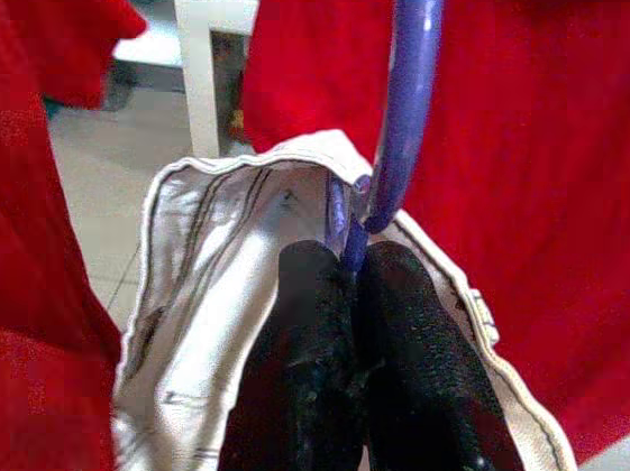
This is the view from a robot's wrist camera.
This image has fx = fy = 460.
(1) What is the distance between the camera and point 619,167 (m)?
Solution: 0.231 meters
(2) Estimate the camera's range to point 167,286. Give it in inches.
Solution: 6.0 inches
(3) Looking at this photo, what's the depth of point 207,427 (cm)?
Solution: 15.2 centimeters
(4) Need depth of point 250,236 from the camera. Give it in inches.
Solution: 5.7 inches
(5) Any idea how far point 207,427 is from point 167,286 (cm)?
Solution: 4.9 centimeters
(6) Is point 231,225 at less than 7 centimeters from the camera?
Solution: no
